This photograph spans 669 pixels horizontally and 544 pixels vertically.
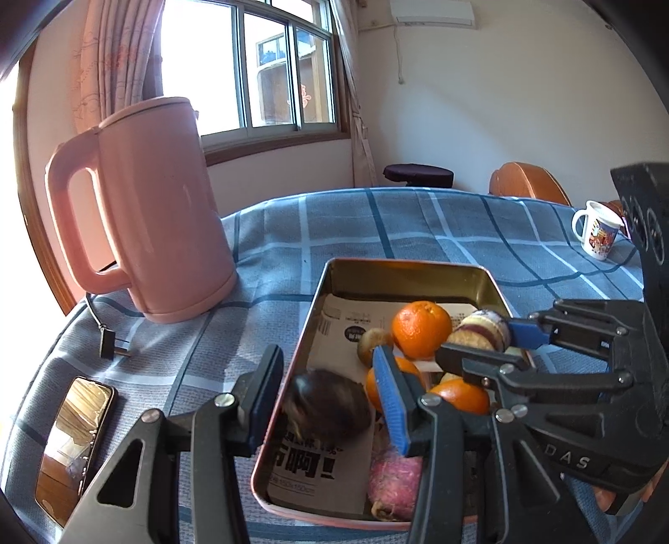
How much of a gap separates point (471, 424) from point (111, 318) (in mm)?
345

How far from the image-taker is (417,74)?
164.4 cm

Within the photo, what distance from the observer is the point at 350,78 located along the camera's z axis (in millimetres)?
1670

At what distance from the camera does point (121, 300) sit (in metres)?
0.250

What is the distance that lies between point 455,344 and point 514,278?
21.9 centimetres

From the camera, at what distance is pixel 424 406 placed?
0.072 m

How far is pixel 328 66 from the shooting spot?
1.585 metres

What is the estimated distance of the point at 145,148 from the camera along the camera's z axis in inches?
6.36

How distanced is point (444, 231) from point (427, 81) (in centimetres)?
235.2

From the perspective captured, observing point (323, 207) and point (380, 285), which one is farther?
point (323, 207)

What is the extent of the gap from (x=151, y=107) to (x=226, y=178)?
40.90 inches

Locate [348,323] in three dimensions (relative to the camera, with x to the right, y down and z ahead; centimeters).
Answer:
(1.9, 3.2, 21.8)

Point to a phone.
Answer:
(75, 435)

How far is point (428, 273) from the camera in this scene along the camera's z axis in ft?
0.718

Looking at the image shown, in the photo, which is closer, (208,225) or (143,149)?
(143,149)

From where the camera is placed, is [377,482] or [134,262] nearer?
[377,482]

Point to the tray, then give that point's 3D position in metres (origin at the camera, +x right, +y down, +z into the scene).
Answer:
(402, 268), at (0.067, -0.016, 0.221)

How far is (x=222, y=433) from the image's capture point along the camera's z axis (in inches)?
2.40

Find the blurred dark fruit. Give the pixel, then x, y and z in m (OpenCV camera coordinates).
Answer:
[326, 402], at (0.000, 0.061, 0.124)

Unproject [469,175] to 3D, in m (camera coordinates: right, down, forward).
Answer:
(1.355, -1.049, 1.991)
